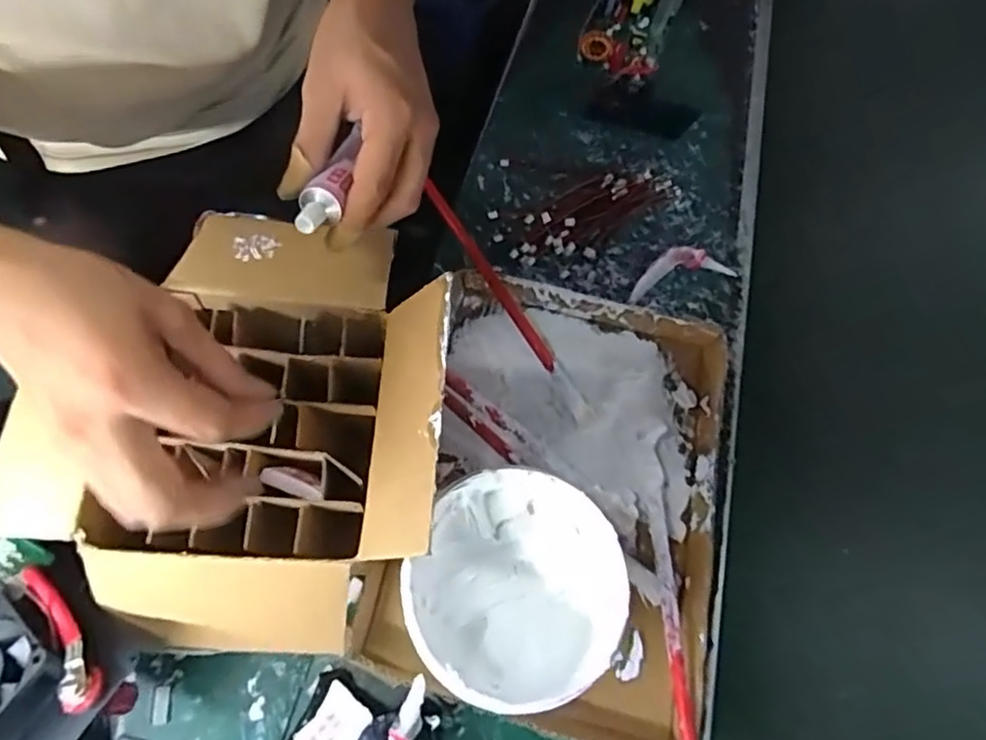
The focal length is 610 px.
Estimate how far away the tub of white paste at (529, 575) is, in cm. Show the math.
Edges: (515, 467), (515, 715)
Physical span ≈ 15.8 cm
Span in the image = 715 − 467 = 248 px
Distance from the camera = focal length × physical span / span in the image = 610 × 15.8 / 248 = 38.9 cm
